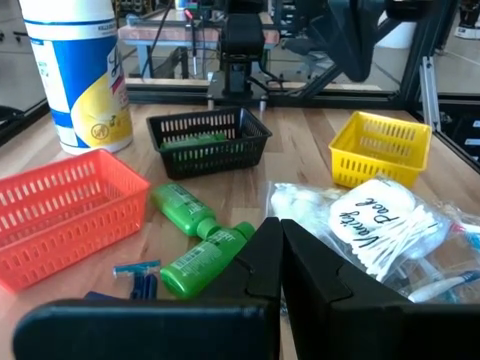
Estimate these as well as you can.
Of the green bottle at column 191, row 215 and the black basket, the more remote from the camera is the black basket.
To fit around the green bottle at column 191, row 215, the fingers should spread 0.036 m.
